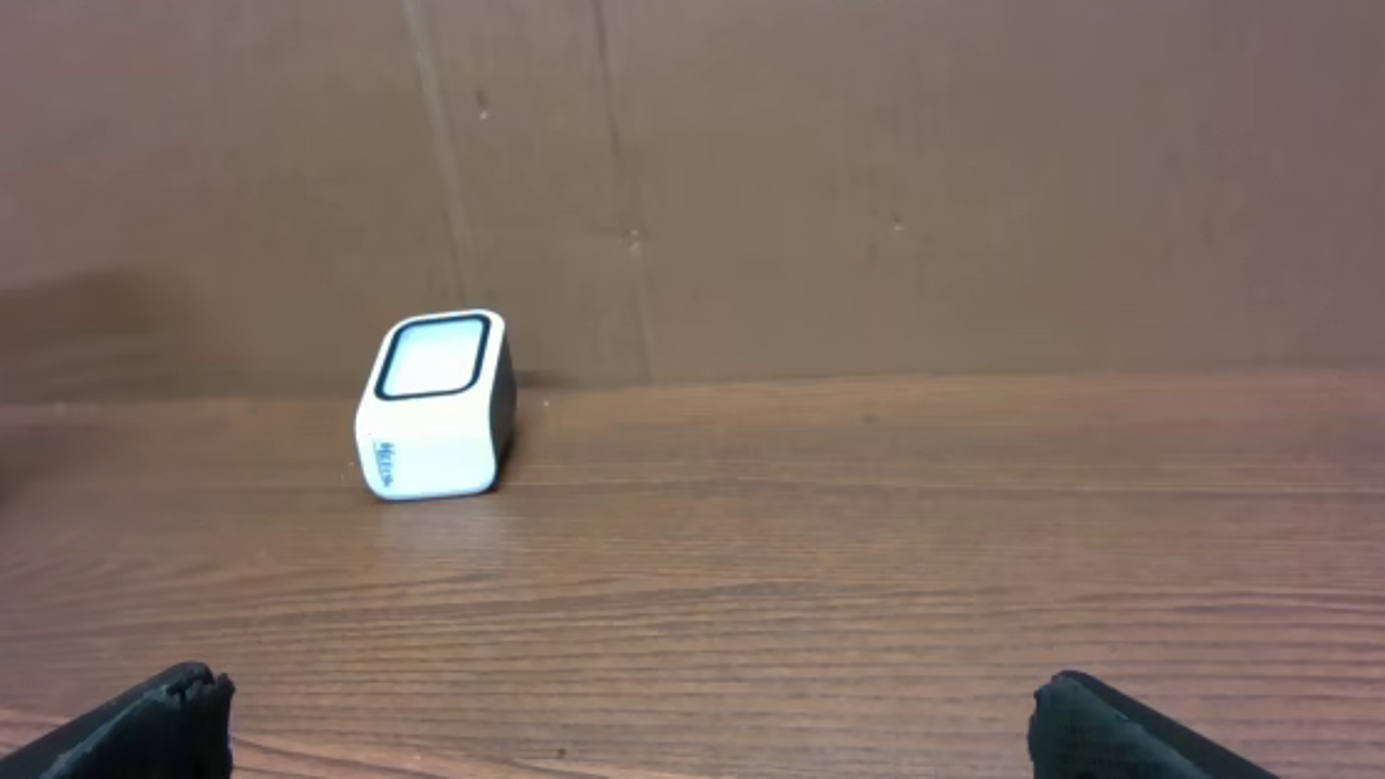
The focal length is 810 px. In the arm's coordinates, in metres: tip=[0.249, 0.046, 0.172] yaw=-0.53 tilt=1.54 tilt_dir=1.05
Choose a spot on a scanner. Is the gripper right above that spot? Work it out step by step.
Scanner: pixel (436, 406)
Going straight down, the gripper lands: below the image
Offset right in the image ~ -0.157 m
Offset up in the image ~ 0.388 m
Image right, in the arm's axes = (cos(yaw), sin(yaw)) = (cos(-0.53), sin(-0.53)) = (0.863, -0.506)
Image up, in the arm's axes = (-sin(yaw), cos(yaw)) = (0.506, 0.863)
Move = offset right * image right + offset up * image up = -0.157 * (0.863, -0.506) + 0.388 * (0.506, 0.863) = (0.061, 0.414) m
Target = tip + move = (0.249, 0.046) + (0.061, 0.414) = (0.310, 0.460) m
Length of the move = sqrt(0.061**2 + 0.414**2) = 0.418 m
Lined up (within 0.02 m)? 0.418 >= 0.02, so no
